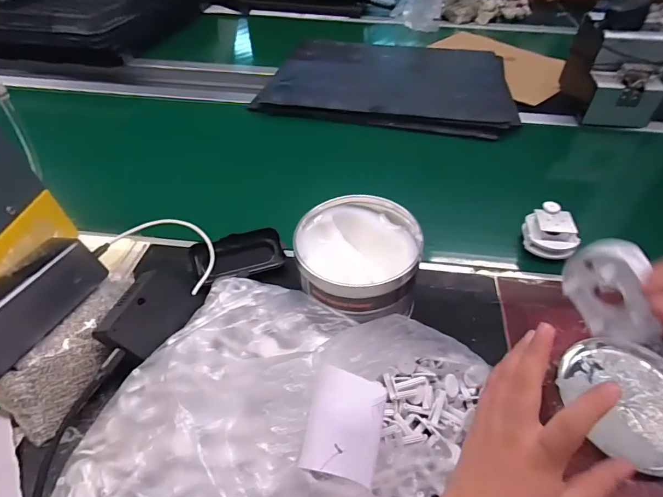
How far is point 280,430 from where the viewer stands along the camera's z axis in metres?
0.265

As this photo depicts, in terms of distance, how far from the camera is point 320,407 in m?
0.308

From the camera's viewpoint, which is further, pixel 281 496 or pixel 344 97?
pixel 344 97

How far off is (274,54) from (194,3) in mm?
278

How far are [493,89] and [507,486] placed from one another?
0.764m

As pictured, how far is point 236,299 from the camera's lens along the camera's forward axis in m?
0.399

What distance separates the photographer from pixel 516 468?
23.2 centimetres

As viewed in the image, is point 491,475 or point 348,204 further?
point 348,204

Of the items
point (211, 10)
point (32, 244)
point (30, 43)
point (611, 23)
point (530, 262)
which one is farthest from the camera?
point (211, 10)

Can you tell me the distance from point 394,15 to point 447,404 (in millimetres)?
1190

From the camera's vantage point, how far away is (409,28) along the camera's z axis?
1.162 m

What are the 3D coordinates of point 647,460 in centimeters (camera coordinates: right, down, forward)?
(27.6, 18.4, 31.1)

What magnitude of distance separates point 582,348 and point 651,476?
0.120 meters

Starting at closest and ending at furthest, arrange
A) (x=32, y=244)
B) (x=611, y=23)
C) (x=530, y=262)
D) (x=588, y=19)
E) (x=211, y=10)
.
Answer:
(x=32, y=244), (x=530, y=262), (x=611, y=23), (x=588, y=19), (x=211, y=10)

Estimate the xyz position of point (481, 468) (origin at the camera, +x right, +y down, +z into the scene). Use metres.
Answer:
(0.100, 0.146, 0.246)

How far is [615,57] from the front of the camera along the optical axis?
0.666m

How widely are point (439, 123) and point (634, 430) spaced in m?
0.575

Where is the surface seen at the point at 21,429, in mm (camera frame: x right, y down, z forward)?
(-276, 163, 370)

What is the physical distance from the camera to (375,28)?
4.212ft

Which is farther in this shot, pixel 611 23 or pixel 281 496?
pixel 611 23

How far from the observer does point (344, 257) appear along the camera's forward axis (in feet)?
1.390

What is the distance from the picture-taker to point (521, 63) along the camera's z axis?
0.976m

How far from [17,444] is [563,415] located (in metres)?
0.444
